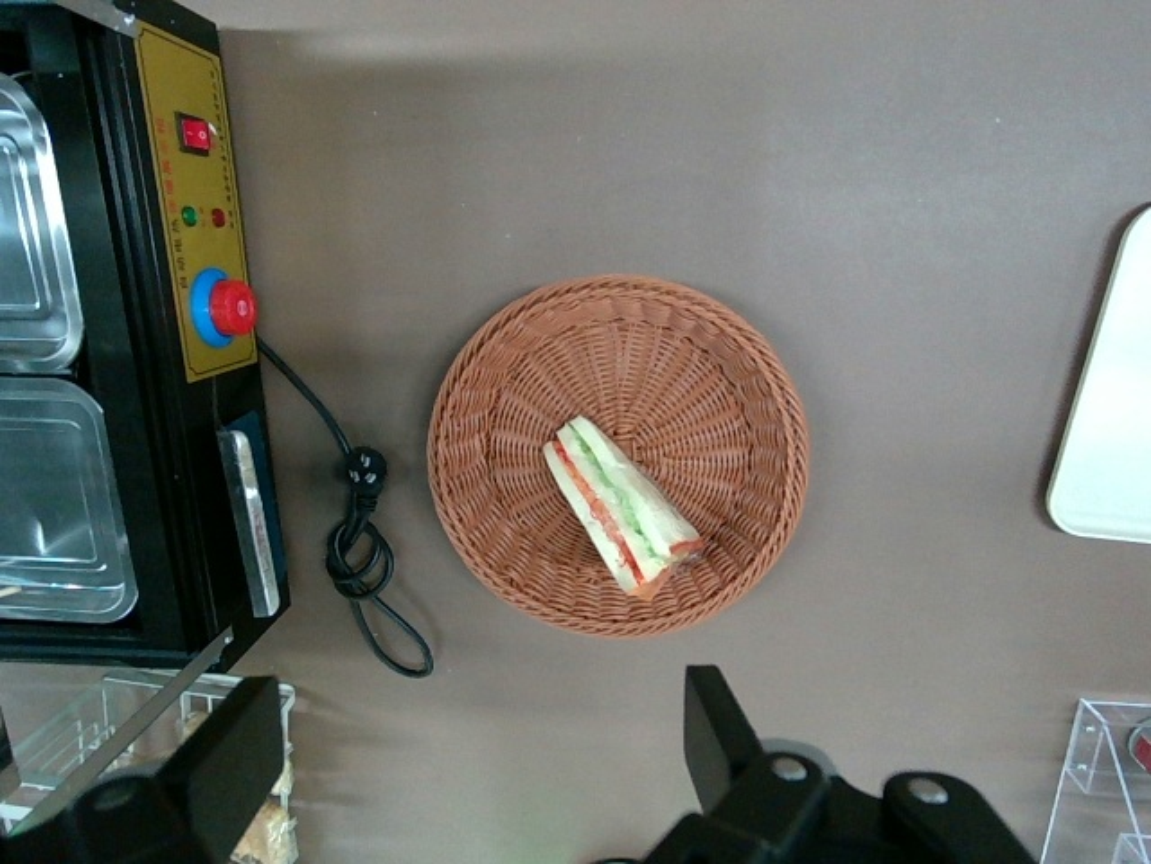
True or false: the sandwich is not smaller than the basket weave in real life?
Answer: false
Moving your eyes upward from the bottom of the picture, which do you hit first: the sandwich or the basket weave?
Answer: the sandwich
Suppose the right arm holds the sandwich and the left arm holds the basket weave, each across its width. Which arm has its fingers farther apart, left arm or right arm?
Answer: left arm
